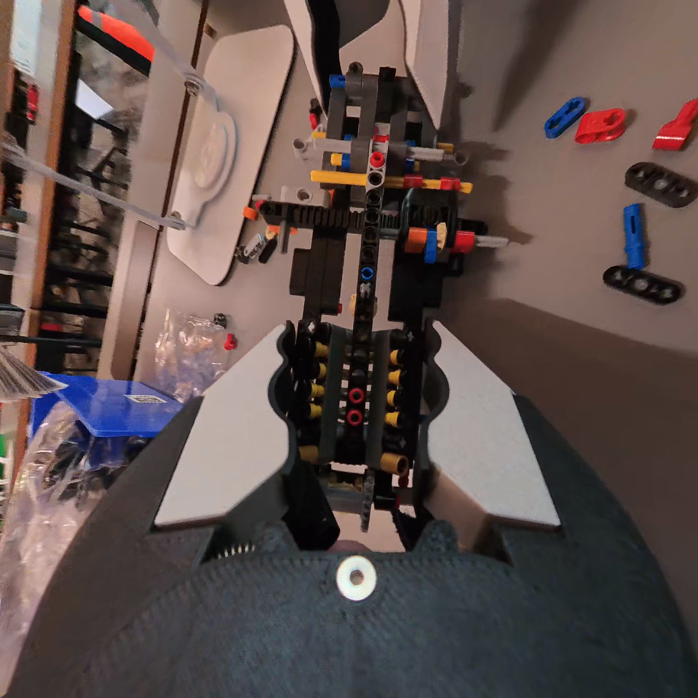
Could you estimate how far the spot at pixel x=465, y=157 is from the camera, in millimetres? Its depth is about 157 millimetres.
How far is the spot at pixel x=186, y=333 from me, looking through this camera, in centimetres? The spot at pixel x=186, y=333 sits about 34.4 centimetres away.
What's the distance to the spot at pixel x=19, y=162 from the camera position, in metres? Approximately 0.226 metres.
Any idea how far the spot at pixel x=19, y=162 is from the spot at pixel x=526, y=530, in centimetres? roughly 34.3 centimetres
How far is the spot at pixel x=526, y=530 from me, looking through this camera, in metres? Somewhere near 0.057 metres.
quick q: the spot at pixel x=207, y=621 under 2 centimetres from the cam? no
